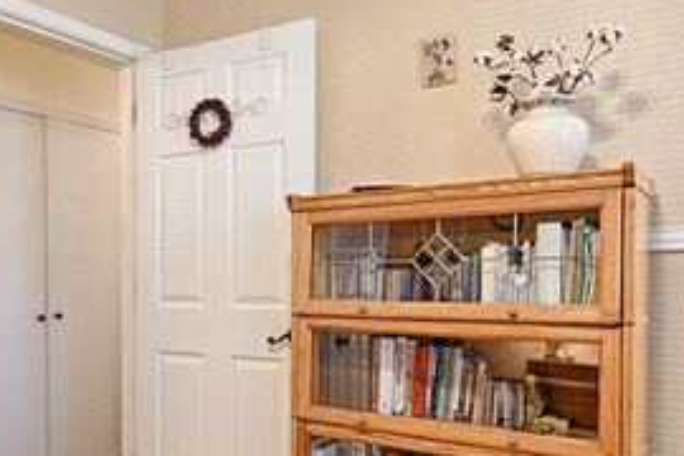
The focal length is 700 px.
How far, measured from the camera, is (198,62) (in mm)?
2821

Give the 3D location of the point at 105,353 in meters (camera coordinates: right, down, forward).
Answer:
(-1.51, 0.79, 4.22)

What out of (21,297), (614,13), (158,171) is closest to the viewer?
(614,13)

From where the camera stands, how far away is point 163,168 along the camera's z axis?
286 cm

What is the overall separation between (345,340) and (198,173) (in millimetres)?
981

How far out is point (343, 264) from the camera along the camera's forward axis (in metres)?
2.24

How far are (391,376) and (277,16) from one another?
58.7 inches

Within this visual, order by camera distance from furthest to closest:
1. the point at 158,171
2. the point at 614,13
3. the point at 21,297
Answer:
the point at 21,297 > the point at 158,171 > the point at 614,13

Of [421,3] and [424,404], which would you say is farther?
[421,3]

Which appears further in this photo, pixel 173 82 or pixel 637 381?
pixel 173 82

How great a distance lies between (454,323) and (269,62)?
125 cm

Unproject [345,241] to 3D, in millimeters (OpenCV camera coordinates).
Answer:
(-4, 49, 2248)

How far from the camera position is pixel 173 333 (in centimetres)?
279

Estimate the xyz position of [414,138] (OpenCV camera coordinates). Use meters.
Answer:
(0.23, -0.30, 2.48)

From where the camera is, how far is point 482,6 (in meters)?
2.40

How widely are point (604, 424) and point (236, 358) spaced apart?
1.35 meters

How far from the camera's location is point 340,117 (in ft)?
8.62

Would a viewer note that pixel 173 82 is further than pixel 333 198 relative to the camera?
Yes

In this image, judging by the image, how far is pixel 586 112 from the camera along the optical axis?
2.21 metres

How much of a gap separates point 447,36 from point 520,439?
132 cm

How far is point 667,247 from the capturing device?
209cm

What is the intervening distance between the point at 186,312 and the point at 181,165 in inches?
23.6

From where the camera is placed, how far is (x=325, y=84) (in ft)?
8.76
